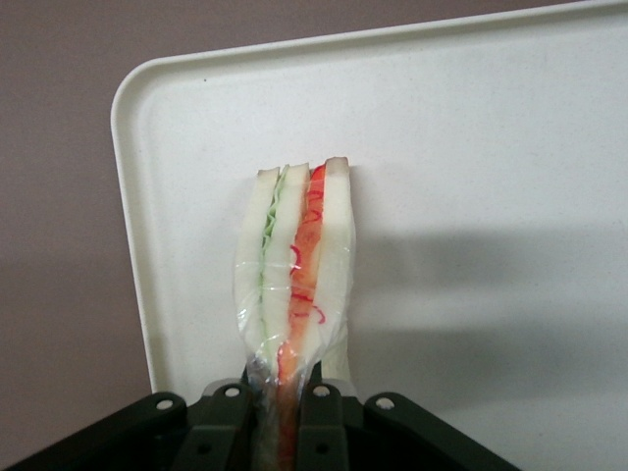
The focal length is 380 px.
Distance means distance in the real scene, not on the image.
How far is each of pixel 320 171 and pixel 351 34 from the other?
7.6 cm

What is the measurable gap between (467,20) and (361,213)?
0.110 m

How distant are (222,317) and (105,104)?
0.145 metres

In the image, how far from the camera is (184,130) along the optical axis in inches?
8.64

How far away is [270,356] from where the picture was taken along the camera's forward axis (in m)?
0.131

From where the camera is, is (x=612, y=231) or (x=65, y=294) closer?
(x=612, y=231)

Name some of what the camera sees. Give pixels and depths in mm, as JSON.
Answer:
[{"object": "tray", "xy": [491, 148], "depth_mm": 200}, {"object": "sandwich", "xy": [294, 266], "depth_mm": 149}]

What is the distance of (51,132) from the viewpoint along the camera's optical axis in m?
0.232

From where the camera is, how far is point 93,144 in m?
0.229

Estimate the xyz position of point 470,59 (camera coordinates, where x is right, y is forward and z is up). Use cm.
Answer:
(7.9, 19.5, 9.4)

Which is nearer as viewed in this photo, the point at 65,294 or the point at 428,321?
the point at 428,321

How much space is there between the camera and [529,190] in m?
0.201

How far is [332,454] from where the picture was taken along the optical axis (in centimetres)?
8.4

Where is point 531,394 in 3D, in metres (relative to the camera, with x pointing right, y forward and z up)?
(0.122, 0.216, -0.088)

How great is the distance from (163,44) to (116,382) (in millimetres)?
214

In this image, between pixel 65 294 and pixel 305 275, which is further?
pixel 65 294

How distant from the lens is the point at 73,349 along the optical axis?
0.252 m

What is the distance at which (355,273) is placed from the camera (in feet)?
0.716
